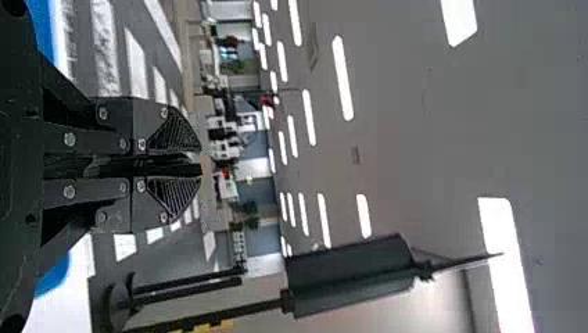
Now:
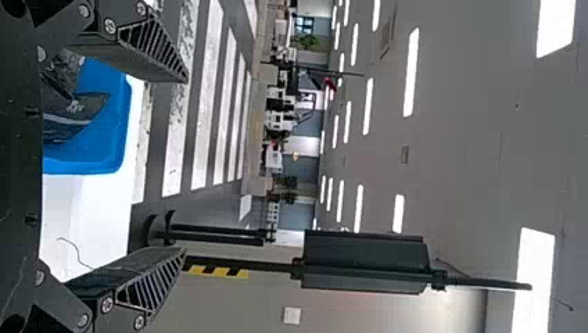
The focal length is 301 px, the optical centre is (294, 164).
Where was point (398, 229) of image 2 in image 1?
[368, 229]
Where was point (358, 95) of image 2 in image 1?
[296, 108]
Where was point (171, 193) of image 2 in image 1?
[126, 254]
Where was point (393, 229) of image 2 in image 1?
[362, 230]
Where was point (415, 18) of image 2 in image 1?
[334, 27]
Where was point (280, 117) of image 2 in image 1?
[225, 145]
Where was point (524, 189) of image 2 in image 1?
[472, 164]
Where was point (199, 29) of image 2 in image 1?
[121, 74]
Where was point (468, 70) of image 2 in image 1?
[394, 66]
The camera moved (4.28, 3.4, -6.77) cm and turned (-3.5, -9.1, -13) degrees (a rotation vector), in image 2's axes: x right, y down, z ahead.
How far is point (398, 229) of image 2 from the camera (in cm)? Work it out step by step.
Same point in image 1: (368, 229)
Lens distortion: small
Corrected for the turn = (368, 229) rotated by (3.5, 9.1, 13) degrees = (404, 234)
Parallax in x = 404 - 398 = 6 px, too small to triangulate
Depth: about 417.9 cm
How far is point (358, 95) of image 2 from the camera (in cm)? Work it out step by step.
Same point in image 1: (296, 108)
Lens distortion: small
Corrected for the turn = (296, 108) rotated by (3.5, 9.1, 13) degrees = (359, 95)
Parallax in x = 359 - 358 = 1 px, too small to triangulate
Depth: about 738.0 cm
